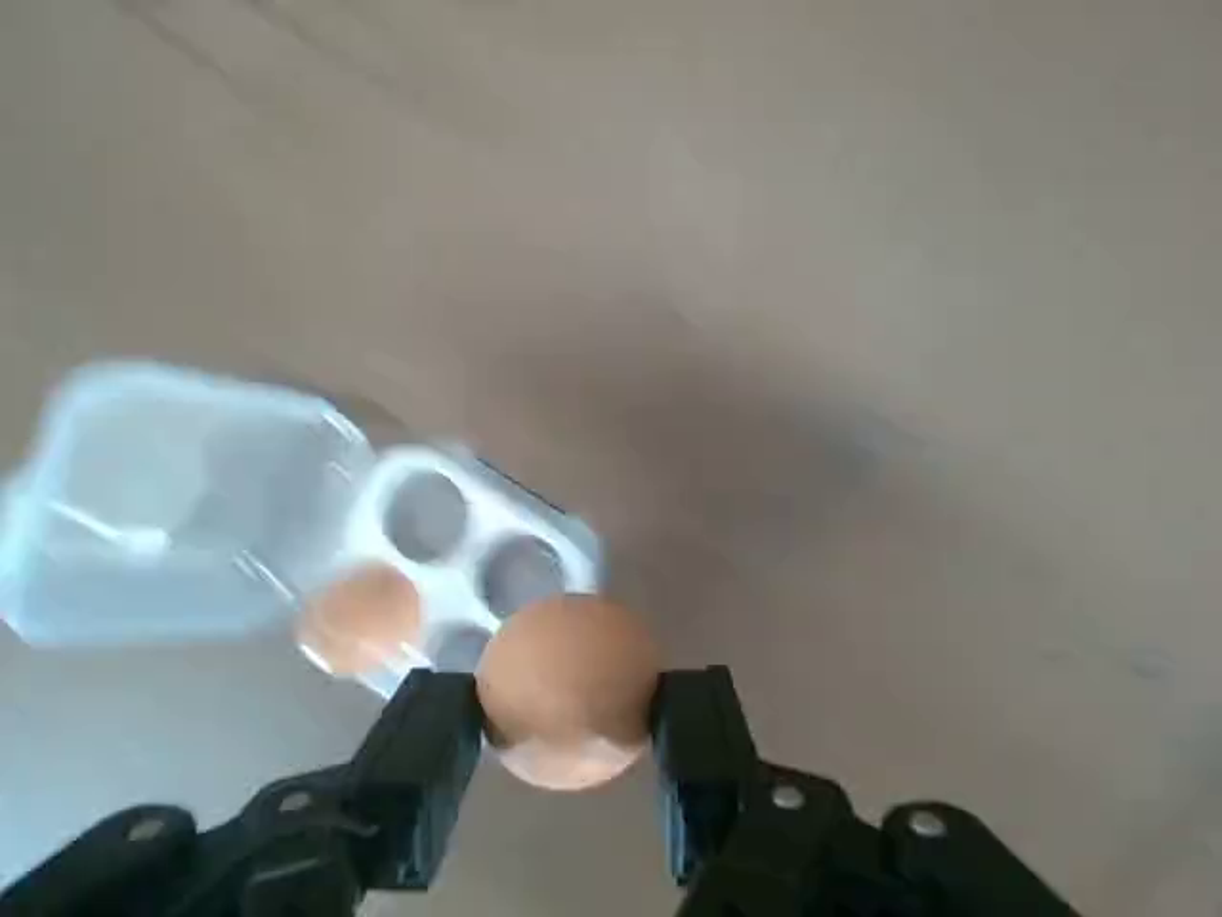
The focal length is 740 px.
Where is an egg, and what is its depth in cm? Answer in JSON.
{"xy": [566, 679], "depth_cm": 12.6}
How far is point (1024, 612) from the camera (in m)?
0.29
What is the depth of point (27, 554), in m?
0.23
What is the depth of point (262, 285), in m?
0.32
